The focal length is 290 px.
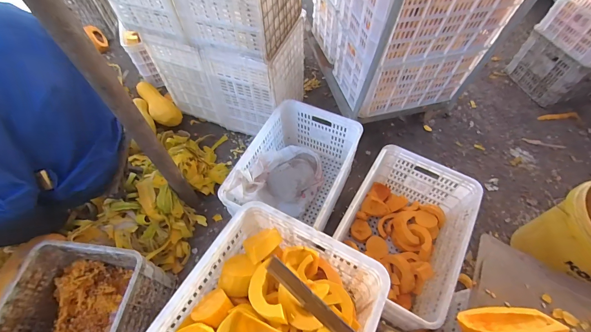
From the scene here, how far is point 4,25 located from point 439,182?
1.368m

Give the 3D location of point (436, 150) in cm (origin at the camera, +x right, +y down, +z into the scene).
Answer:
(70.0, -7.6, 142.7)

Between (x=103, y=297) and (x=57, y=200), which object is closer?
(x=57, y=200)

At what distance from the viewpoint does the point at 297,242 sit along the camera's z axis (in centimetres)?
71.1

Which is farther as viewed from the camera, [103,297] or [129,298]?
[103,297]

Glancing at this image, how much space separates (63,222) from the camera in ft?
3.815

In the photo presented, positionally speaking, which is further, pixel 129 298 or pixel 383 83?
pixel 383 83

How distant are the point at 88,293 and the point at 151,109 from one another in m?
0.922

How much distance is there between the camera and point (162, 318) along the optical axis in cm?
54.0

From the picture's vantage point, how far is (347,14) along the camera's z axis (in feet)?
3.628

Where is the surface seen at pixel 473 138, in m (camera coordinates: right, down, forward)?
(0.917, -0.144, 1.488)

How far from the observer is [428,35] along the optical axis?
0.971m

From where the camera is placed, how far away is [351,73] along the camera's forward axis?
1.247 meters

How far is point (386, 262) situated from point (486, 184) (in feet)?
2.170

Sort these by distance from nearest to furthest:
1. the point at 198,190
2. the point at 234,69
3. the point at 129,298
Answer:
the point at 129,298 < the point at 234,69 < the point at 198,190

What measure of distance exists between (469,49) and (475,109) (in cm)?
63.6

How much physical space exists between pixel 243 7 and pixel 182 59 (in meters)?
0.487

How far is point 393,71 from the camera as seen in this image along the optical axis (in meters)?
1.090

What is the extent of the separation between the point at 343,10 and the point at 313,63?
67.4 cm

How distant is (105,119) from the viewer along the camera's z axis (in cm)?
96.1

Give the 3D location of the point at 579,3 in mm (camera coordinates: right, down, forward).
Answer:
(1429, -820, 1450)

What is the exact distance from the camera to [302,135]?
1380mm

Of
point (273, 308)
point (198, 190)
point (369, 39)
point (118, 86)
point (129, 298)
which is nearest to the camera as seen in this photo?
point (273, 308)
